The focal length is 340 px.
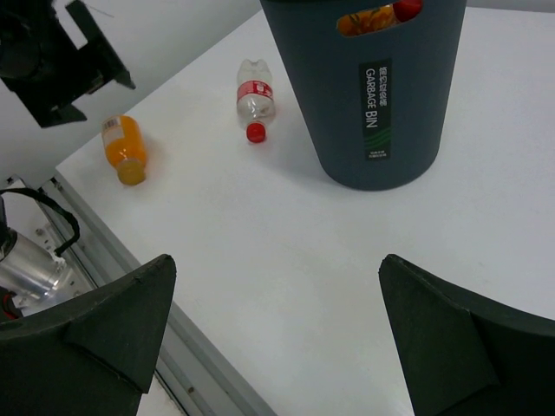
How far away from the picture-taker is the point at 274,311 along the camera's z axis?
0.357 meters

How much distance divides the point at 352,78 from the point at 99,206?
1.446 feet

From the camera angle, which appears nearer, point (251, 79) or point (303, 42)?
point (303, 42)

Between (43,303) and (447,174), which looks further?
(43,303)

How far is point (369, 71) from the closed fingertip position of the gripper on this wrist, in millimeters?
200

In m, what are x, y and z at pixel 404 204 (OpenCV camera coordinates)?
(0.138, -0.008, 0.389)

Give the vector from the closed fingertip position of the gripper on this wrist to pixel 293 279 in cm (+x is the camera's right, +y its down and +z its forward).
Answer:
(1.4, 5.2, 22.3)

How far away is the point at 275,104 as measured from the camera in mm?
564

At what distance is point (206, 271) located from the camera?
1.337 ft

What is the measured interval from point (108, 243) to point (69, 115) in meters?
0.180

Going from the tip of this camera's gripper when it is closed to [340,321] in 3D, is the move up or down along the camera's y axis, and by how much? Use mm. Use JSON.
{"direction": "down", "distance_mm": 85}

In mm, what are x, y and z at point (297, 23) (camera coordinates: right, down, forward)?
(10, -144, 259)

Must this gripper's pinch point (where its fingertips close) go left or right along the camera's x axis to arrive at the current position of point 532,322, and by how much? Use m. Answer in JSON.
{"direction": "right", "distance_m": 0.058}

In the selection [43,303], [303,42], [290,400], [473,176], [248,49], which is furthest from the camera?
[248,49]

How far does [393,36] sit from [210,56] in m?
0.569

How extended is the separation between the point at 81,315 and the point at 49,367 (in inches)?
0.62

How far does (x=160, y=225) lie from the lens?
472mm

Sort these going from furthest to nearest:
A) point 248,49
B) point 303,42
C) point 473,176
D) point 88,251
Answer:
point 248,49
point 88,251
point 473,176
point 303,42

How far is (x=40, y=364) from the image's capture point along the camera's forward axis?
64 millimetres

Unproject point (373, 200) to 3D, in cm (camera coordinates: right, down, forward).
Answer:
(10.6, -1.4, 40.4)

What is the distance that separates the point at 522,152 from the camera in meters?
0.388

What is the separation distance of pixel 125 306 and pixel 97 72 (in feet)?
1.326

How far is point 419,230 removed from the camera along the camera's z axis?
0.365 m

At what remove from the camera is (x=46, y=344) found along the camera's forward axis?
6.6cm

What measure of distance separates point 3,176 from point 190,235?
48.5cm

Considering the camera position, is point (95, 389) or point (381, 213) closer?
point (95, 389)

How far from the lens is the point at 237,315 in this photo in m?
0.364
